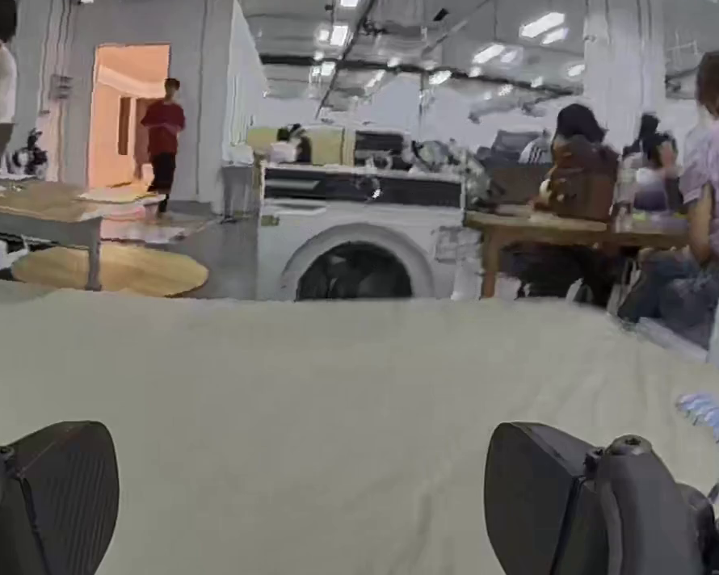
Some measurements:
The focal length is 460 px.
Say the depth of point (382,434). Measure in m.
=> Approx. 0.51 meters
What's the distance from my viewpoint to point (251,195)? Measure in m.
=> Approx. 6.15 meters
Of point (306,171) and point (586,18), which is a longer way from the camera?
=> Point (586,18)
Depth of point (452,105) from the viewer? Measure in m.
=> Approx. 7.56 meters
is point (318,150) closer than 10 meters to the camera
Reply YES or NO.
=> YES
